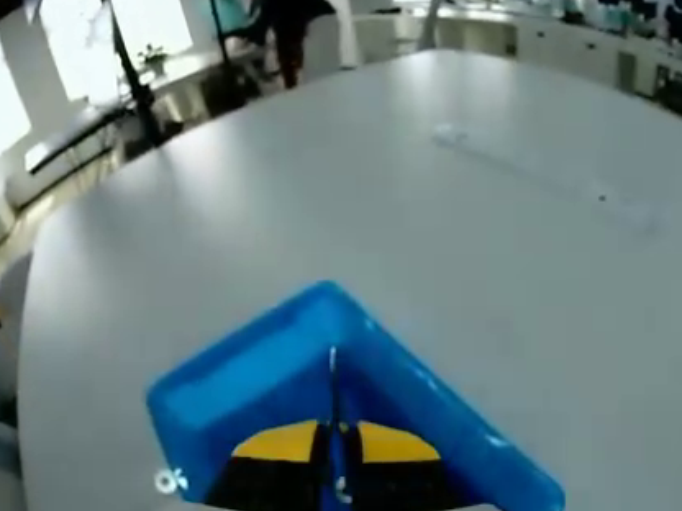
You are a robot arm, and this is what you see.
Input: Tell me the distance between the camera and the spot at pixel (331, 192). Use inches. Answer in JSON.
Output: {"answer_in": 14.6}
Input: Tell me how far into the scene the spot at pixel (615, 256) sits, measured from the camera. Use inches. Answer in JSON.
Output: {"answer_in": 9.3}
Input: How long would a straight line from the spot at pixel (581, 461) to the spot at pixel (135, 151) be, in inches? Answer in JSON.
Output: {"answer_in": 91.7}
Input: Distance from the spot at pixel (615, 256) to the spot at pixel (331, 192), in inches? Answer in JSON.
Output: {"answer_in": 11.6}
